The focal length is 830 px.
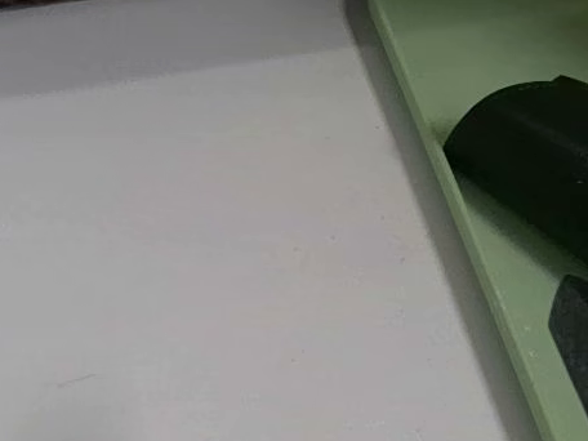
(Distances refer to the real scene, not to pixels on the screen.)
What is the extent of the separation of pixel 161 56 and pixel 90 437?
169 millimetres

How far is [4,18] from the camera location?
35.7 centimetres

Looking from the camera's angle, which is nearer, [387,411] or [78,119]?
[387,411]

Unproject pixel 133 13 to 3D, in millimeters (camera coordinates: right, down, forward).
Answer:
(-71, -89, 368)

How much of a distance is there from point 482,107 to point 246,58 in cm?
10.3

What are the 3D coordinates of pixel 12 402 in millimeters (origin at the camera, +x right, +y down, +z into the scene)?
(-94, 61, 264)

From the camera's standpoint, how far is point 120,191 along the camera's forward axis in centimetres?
31.6

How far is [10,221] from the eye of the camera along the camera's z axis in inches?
11.91

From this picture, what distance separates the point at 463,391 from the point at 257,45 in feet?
0.556

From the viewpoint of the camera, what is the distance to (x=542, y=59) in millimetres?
380

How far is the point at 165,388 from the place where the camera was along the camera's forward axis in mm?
275

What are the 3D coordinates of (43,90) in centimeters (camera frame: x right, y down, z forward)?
(-10.3, -5.3, 33.8)

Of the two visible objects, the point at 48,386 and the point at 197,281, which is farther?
the point at 197,281

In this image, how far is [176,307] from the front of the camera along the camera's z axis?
0.292 m

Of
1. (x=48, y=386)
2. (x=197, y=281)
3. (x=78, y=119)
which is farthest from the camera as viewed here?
(x=78, y=119)

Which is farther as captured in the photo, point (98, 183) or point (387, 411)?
point (98, 183)

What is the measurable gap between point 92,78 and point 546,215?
0.184 meters

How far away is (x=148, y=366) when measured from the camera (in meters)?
0.278

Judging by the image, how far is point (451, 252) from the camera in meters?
0.321

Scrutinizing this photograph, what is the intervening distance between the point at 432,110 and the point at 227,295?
12.0 centimetres

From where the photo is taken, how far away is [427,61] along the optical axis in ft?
1.214

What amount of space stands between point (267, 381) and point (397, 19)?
179 mm

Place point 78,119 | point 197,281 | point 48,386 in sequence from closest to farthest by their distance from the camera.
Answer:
point 48,386 → point 197,281 → point 78,119
